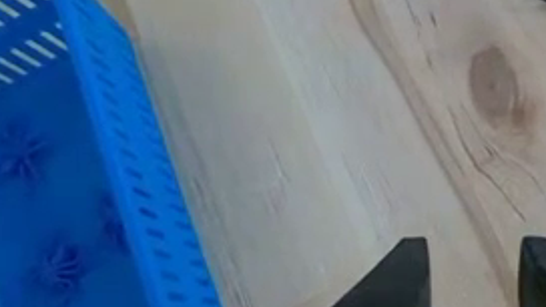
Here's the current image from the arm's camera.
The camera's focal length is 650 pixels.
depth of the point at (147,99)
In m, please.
0.270 m
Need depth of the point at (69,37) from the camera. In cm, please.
22.1 cm
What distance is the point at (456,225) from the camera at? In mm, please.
213 mm
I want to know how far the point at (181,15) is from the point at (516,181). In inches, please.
5.9 in
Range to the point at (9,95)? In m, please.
0.296 m
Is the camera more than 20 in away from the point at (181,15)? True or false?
false
